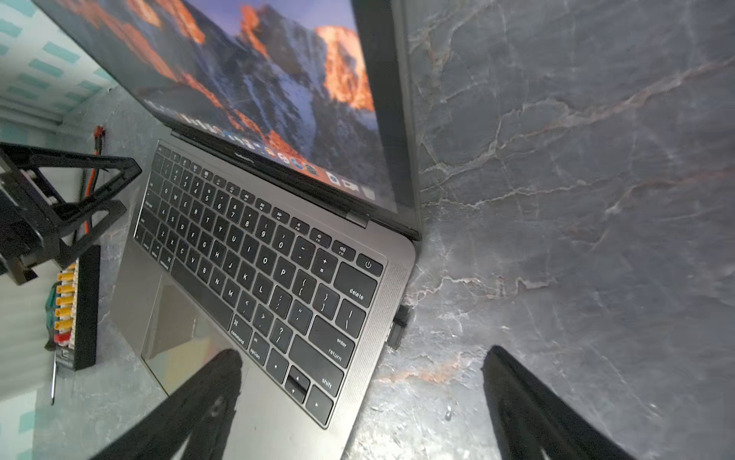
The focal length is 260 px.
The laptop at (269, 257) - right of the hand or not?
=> no
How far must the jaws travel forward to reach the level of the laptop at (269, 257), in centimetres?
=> 9.4
